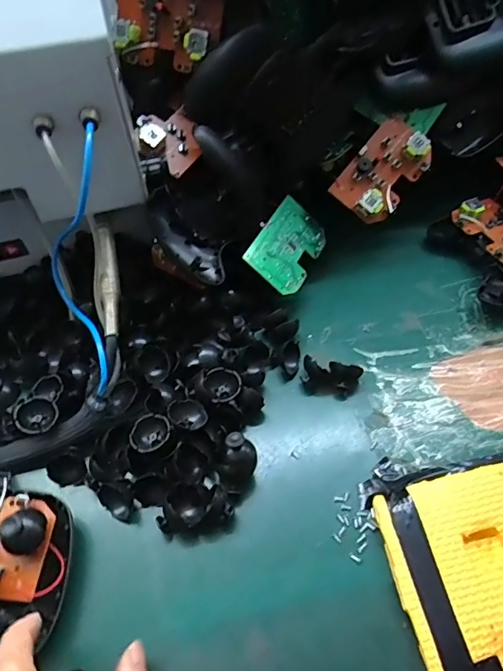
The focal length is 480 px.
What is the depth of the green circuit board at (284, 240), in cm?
41.8
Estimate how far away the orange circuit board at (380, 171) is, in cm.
42.6
